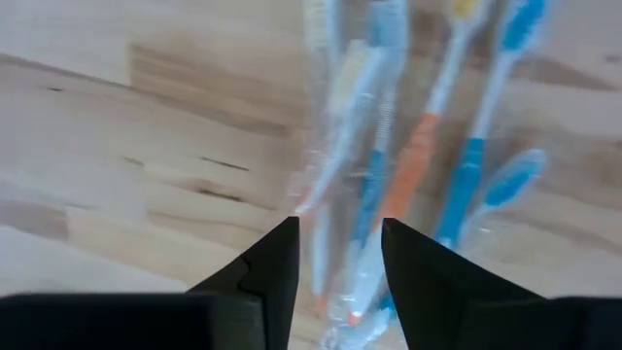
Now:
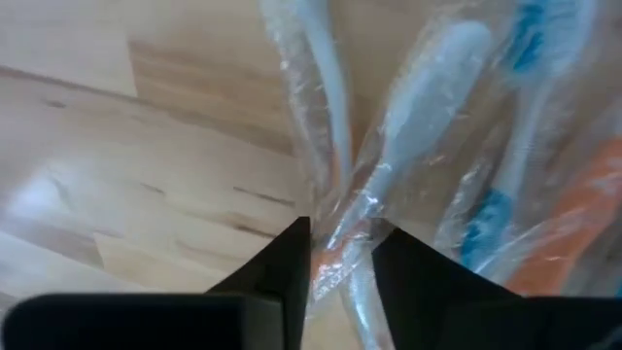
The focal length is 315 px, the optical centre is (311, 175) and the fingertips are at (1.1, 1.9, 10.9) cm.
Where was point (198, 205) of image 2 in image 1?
[170, 174]
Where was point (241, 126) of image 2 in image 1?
[212, 110]
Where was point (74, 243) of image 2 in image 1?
[43, 219]
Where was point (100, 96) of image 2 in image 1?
[97, 84]
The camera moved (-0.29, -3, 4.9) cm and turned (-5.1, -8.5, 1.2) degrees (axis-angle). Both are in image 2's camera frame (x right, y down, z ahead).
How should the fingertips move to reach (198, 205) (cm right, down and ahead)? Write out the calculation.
Same point in image 1: (170, 174)
Lens distortion: small
With the camera's turn undone = (170, 174) rotated by (5.1, 8.5, -1.2) degrees = (222, 149)
Parallax in y = 149 − 205 = -56 px
Pixels from centre = 149 − 175 = -26 px
Depth = (focal length × move down − pixels from centre × move ahead) ÷ parallax = (315 × (-3) − (-26) × 4.9) ÷ (-56) = (-945 − (-127.4)) ÷ (-56) = -817.6 ÷ (-56) = 14.6 cm
Right of the camera = (x − centre x) × depth ÷ focal length = (198 − 311) × 14.6 ÷ 315 = -5.2 cm
Down from the camera = (y − centre y) × depth ÷ focal length = (205 − 175) × 14.6 ÷ 315 = 1.4 cm
From the fingertips = (right, down, depth) − fingertips = (-5.2, 1.4, 14.6) − (1.1, 1.9, 10.9) = (-6.3, -0.5, 3.7) cm
Between the fingers? no
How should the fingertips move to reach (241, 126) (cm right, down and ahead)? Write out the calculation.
Same point in image 1: (212, 110)
Lens distortion: small
With the camera's turn undone = (212, 110) rotated by (5.1, 8.5, -1.2) degrees = (258, 85)
Parallax in y = 85 − 126 = -41 px
Pixels from centre = 85 − 175 = -90 px
Depth = (focal length × move down − pixels from centre × move ahead) ÷ parallax = (315 × (-3) − (-90) × 4.9) ÷ (-41) = (-945 − (-441)) ÷ (-41) = -504 ÷ (-41) = 12.3 cm
Right of the camera = (x − centre x) × depth ÷ focal length = (241 − 311) × 12.3 ÷ 315 = -2.7 cm
Down from the camera = (y − centre y) × depth ÷ focal length = (126 − 175) × 12.3 ÷ 315 = -1.9 cm
From the fingertips = (right, down, depth) − fingertips = (-2.7, -1.9, 12.3) − (1.1, 1.9, 10.9) = (-3.8, -3.8, 1.4) cm
Between the fingers? no
